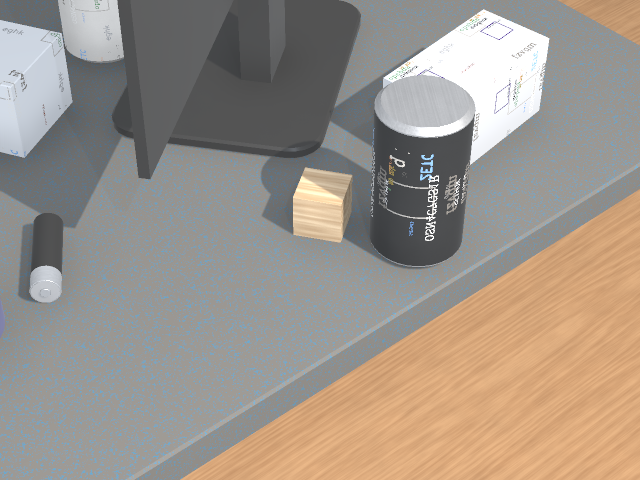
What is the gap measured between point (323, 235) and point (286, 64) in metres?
0.207

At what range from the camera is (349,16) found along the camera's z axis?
1.120 meters

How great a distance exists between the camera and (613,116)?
1.030 meters

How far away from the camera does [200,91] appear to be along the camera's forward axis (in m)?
1.038

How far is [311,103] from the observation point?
3.366 ft

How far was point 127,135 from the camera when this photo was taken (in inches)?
39.57

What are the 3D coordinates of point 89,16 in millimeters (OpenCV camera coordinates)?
(-187, -182, 1047)

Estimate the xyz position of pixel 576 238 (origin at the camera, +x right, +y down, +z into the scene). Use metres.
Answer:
(0.425, -0.002, 2.135)

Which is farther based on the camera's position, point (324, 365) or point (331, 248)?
point (331, 248)

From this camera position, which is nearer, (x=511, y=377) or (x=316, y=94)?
(x=316, y=94)

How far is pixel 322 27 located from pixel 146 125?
1.108 ft

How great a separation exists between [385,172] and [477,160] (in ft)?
0.517

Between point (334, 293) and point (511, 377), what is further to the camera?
point (511, 377)

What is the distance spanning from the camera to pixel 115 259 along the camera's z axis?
905mm

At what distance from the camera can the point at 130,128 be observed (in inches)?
39.43

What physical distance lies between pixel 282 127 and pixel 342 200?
0.418ft

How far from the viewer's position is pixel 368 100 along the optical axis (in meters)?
1.046
